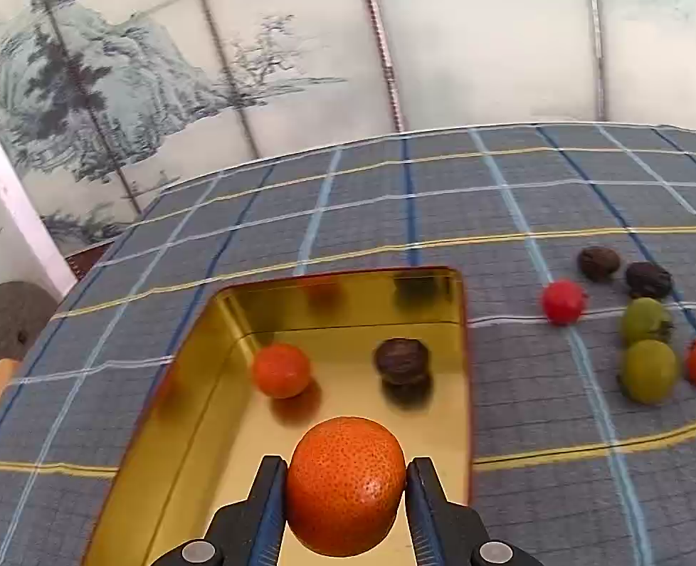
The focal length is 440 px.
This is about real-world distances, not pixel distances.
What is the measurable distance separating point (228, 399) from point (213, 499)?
78 millimetres

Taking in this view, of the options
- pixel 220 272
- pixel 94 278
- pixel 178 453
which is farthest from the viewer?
pixel 94 278

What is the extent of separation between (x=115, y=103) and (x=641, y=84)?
1.467 metres

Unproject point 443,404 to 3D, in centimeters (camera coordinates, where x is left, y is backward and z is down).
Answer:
(-5.6, -24.6, 7.1)

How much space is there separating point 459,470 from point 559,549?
0.226 feet

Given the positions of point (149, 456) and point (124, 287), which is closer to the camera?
point (149, 456)

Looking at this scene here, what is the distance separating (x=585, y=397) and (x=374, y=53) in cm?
90.8

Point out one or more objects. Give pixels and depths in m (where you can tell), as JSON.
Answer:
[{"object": "orange mandarin", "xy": [346, 496], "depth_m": 0.094}, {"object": "dark wrinkled fruit", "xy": [401, 361], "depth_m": 0.253}, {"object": "small orange fruit", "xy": [280, 369], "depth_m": 0.260}, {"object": "painted folding screen", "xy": [272, 30], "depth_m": 0.979}, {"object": "open tin", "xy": [457, 371]}]

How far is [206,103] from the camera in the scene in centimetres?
118.7

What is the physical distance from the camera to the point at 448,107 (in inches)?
37.24

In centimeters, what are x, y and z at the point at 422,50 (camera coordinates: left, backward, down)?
(-16.3, -87.4, -52.7)

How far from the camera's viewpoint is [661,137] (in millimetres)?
531

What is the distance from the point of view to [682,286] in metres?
0.276

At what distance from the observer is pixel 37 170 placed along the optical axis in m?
1.326

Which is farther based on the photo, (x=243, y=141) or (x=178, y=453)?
(x=243, y=141)

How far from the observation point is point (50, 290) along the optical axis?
1598 mm

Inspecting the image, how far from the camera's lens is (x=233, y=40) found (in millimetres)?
1049

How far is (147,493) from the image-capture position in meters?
0.209
